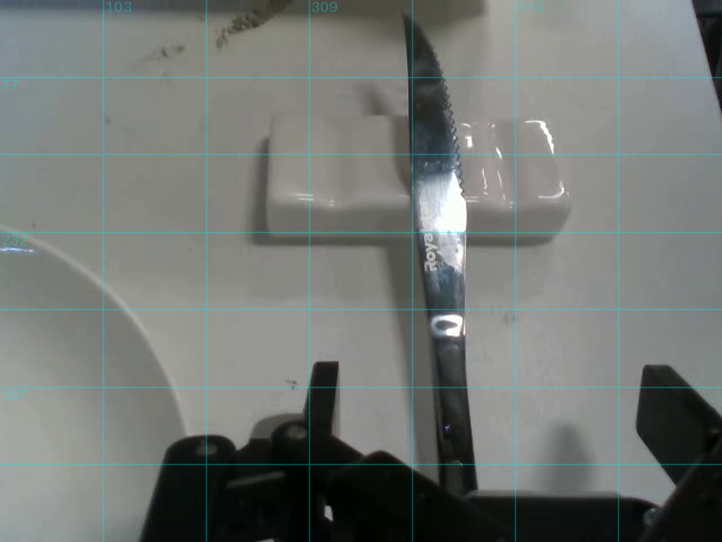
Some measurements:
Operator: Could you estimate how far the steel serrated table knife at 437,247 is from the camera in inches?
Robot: 8.8 inches
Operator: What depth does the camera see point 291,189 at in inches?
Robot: 8.6 inches
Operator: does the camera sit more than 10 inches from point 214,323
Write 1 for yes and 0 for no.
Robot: 0
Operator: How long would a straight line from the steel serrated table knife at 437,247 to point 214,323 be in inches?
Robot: 3.0 inches
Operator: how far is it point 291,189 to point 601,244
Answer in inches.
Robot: 4.4 inches
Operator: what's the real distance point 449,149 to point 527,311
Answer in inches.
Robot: 2.4 inches
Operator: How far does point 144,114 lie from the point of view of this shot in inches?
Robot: 9.8 inches
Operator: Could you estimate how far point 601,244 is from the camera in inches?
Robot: 9.7 inches
